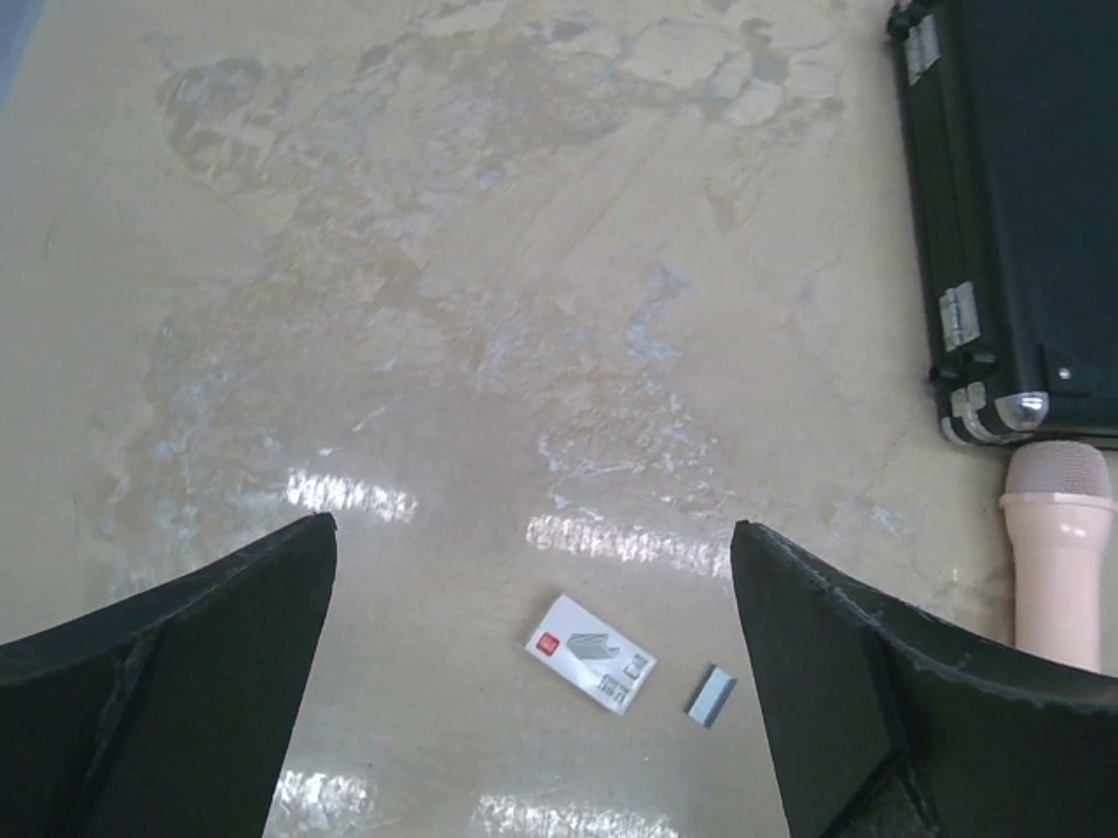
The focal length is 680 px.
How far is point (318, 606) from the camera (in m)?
0.137
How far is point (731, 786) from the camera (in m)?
0.315
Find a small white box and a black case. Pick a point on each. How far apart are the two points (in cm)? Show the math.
Small white box: pixel (572, 641), depth ≈ 30.4 cm
Black case: pixel (1007, 82), depth ≈ 36.2 cm
Difference across the image ≈ 36.6 cm
Depth difference = 36.2 - 30.4 = 5.8 cm
Total distance = √(difference across the image² + depth difference²) = √(36.6² + 5.8²) = 37.1 cm
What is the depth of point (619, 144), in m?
0.388
